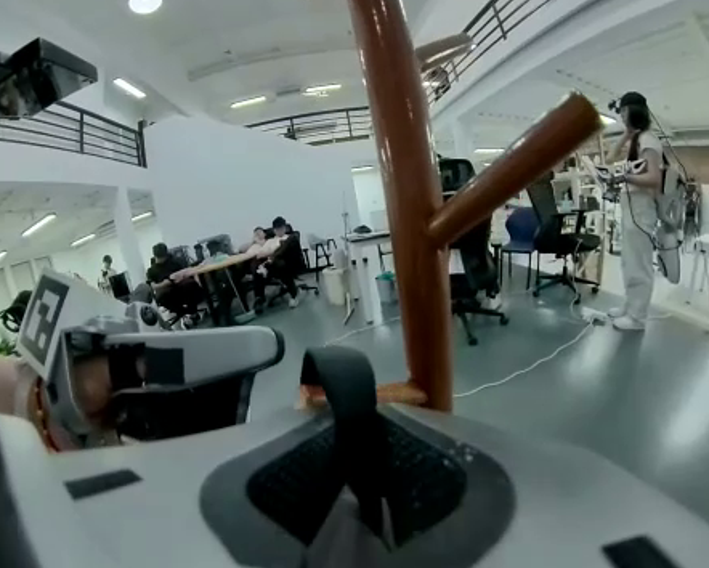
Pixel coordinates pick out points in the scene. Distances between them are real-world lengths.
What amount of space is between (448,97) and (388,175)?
15.037ft

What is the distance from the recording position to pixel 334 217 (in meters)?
4.302

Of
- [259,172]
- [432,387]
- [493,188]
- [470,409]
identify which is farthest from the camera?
[259,172]

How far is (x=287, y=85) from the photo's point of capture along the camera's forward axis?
6.353 metres

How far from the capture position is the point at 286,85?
20.812ft

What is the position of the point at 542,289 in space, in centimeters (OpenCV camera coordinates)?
(187.9, 5.9, 205.3)

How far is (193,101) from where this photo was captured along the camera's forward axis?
5.312 metres

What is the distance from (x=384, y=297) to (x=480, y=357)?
4.280ft

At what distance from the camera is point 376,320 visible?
2.256 m

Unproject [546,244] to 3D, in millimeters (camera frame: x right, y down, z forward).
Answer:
(1735, -355, 1837)

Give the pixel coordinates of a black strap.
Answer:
(353,416)

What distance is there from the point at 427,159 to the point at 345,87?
937.9 cm

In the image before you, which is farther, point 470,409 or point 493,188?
point 470,409

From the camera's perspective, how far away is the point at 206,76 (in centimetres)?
488.4

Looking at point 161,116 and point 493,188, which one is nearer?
point 493,188

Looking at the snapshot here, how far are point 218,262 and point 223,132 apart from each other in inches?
122.73

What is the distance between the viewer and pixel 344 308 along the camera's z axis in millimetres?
2651

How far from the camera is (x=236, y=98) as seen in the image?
633.5cm
